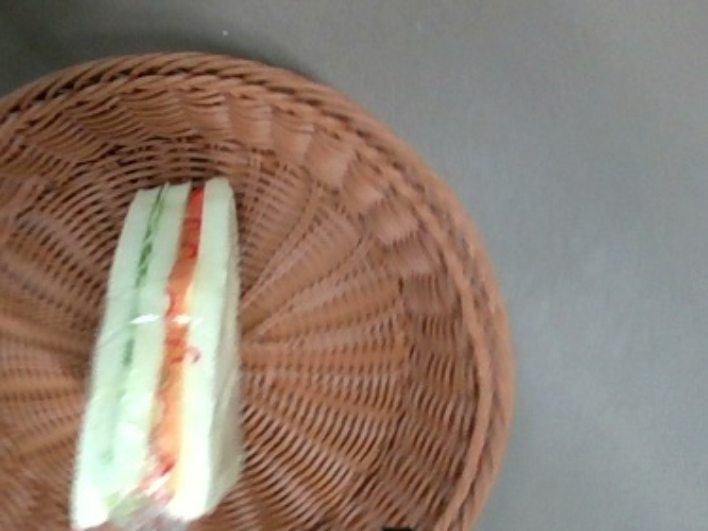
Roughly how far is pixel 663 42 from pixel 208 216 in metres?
0.224

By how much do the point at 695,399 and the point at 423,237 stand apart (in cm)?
18.0

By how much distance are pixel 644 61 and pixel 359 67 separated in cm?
13.2

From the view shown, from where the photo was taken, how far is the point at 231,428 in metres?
0.325

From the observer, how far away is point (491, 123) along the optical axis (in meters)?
0.354

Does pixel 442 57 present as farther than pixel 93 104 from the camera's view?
Yes

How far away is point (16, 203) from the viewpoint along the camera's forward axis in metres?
0.328

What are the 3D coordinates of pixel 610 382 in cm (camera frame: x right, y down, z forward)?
(12.9, 5.9, 38.7)

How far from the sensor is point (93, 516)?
9.87 inches

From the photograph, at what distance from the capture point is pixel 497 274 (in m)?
0.371

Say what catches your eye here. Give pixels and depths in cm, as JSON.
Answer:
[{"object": "basket", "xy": [397, 358], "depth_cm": 36.5}, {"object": "sandwich", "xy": [159, 358], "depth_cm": 27.7}]

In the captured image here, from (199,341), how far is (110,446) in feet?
0.172

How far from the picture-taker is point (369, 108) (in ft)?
1.144

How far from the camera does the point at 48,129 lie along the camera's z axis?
0.300 metres

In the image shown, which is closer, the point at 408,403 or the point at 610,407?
the point at 408,403

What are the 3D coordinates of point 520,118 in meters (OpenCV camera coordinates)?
(0.077, -0.070, 0.355)

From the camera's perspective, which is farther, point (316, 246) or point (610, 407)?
point (610, 407)

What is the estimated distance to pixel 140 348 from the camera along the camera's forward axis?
0.912 ft
